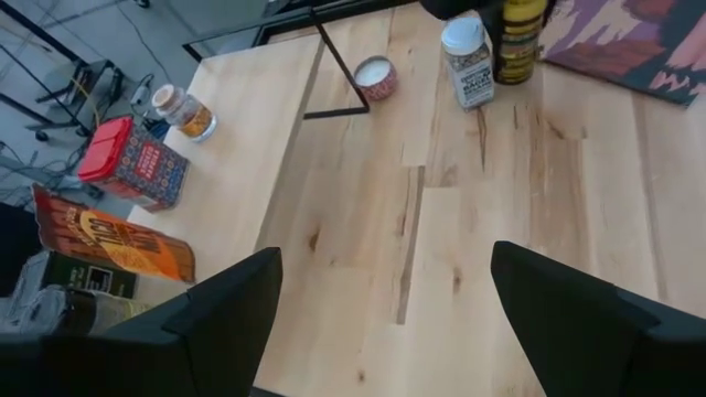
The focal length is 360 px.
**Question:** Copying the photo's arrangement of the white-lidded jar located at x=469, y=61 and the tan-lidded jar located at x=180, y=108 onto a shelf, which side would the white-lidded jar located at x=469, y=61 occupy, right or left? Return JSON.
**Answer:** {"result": "right"}

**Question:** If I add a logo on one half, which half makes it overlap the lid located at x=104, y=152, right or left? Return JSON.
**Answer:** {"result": "left"}

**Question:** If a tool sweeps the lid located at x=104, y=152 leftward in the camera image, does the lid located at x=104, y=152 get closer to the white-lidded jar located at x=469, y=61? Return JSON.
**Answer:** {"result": "no"}

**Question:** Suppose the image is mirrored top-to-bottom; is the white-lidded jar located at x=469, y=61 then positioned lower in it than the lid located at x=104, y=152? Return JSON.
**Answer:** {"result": "yes"}

